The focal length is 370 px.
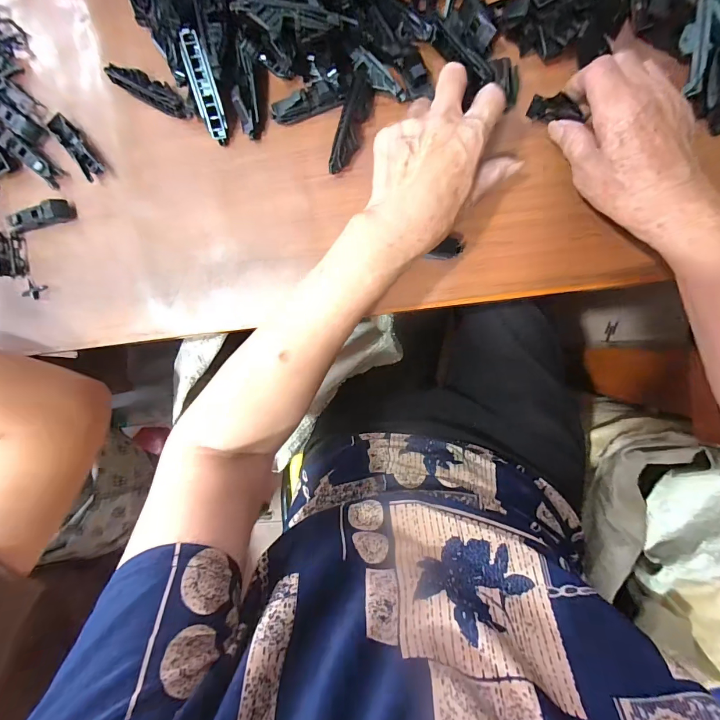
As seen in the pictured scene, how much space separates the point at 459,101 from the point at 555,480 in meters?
0.381

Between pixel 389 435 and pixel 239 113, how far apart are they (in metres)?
0.344

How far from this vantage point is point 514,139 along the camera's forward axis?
0.319 m

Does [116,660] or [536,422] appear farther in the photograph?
[536,422]

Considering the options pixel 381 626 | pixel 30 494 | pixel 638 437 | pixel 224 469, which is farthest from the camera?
pixel 638 437

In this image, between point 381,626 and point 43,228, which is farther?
point 43,228

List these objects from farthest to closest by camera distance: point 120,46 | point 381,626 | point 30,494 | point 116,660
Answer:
point 120,46
point 30,494
point 381,626
point 116,660

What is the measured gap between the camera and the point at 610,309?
86.9 centimetres

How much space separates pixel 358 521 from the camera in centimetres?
29.8

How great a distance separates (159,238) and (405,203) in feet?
0.801

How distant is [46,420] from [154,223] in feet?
0.664

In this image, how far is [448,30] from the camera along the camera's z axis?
30.5cm

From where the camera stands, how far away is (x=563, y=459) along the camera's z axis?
413 millimetres

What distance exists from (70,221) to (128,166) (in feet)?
0.257

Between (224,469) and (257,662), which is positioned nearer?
(257,662)

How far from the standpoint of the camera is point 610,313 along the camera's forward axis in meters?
0.873

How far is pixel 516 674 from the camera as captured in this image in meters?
0.185

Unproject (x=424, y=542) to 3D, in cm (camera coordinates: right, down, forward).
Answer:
(5.0, 14.2, 28.3)

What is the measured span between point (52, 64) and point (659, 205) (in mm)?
550

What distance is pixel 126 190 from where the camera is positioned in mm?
357

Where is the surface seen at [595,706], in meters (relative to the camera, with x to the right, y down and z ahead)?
(0.119, 0.175, 0.185)

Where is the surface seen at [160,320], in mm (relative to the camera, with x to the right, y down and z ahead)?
(-195, -38, 358)

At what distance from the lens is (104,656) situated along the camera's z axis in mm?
159
